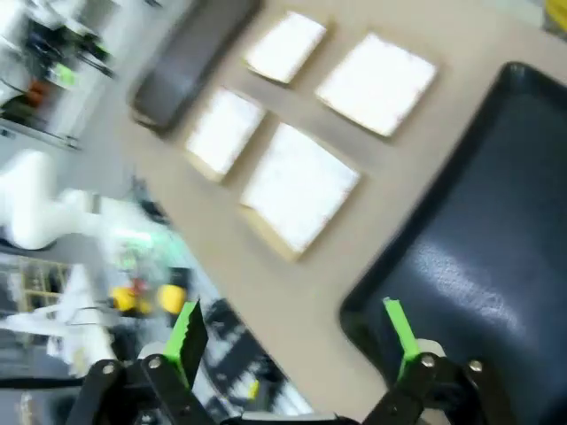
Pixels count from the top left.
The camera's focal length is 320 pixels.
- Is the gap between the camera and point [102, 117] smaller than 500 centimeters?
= Yes
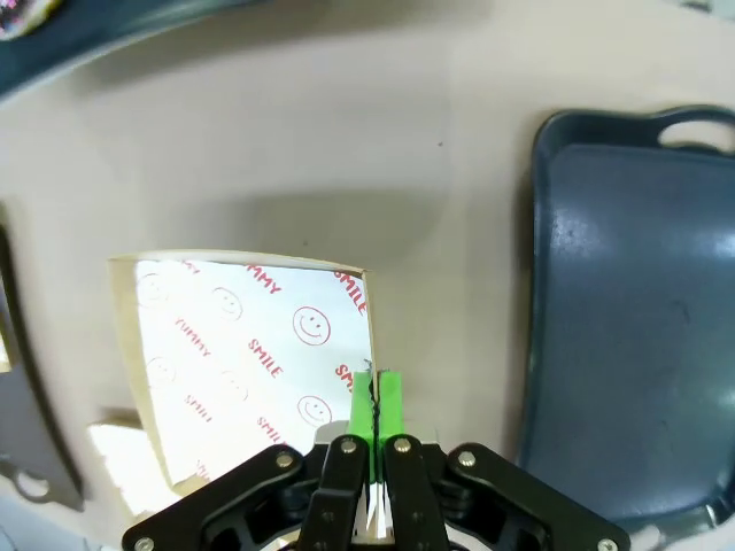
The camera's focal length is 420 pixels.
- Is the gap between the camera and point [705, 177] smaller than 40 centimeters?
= Yes
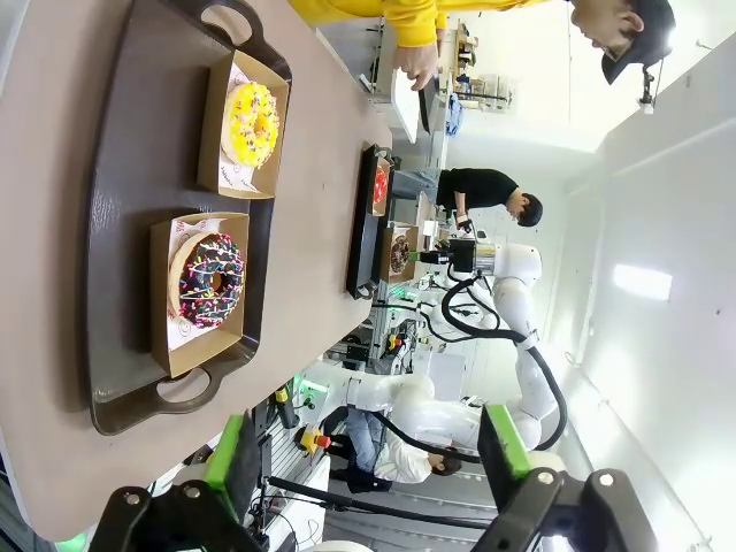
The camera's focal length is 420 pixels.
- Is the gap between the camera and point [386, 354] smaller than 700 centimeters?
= Yes
